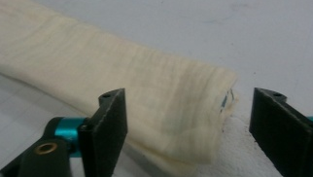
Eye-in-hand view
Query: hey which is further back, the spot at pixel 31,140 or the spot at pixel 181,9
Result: the spot at pixel 181,9
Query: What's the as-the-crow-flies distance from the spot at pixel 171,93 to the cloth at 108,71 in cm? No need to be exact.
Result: 4 cm
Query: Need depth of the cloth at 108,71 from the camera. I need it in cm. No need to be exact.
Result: 13 cm
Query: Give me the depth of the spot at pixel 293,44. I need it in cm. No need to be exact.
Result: 18 cm
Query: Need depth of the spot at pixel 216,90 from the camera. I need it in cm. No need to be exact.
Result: 10 cm
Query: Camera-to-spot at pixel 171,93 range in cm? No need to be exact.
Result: 11 cm
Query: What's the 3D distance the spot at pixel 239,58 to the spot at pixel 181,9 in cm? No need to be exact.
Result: 8 cm
